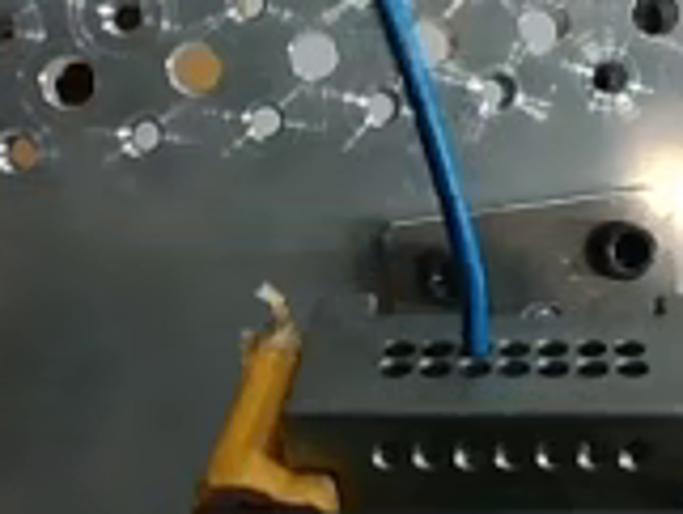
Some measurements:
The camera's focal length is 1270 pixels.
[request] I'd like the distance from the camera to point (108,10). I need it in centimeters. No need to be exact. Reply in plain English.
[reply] In camera coordinates, point (108,10) has a depth of 22 cm.
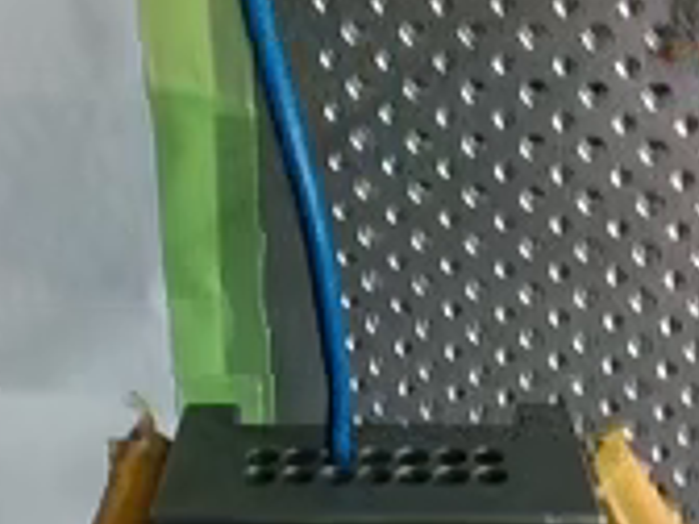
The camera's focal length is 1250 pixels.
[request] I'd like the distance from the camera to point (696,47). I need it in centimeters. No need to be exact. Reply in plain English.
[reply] In camera coordinates, point (696,47) has a depth of 40 cm.
